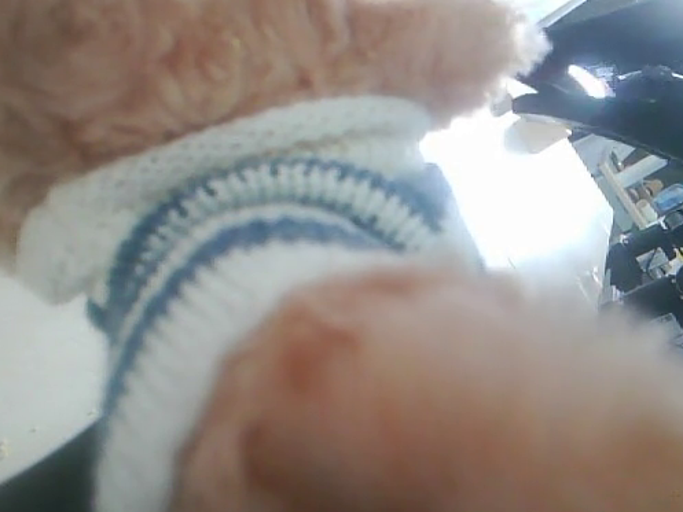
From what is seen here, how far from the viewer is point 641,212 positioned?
2.454 m

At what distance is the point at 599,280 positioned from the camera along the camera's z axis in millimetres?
1269

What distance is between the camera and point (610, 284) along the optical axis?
134.7cm

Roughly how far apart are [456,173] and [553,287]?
0.229 metres

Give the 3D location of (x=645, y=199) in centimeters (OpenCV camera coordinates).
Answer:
(107.7, -20.2, 248.5)

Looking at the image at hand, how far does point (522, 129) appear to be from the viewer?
143.8 centimetres

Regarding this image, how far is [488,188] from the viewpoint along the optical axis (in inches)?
38.53

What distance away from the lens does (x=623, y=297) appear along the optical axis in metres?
1.129

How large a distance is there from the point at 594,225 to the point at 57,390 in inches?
58.10

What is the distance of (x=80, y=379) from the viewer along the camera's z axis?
27.6 cm

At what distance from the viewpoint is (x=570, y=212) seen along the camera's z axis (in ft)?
4.624

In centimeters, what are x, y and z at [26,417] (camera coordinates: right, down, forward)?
(-11.7, 6.0, 25.0)

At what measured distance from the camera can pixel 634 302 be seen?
1.118m

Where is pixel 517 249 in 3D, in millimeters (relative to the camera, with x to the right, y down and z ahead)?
(237, -10, 931)

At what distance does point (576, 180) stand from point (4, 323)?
5.336ft
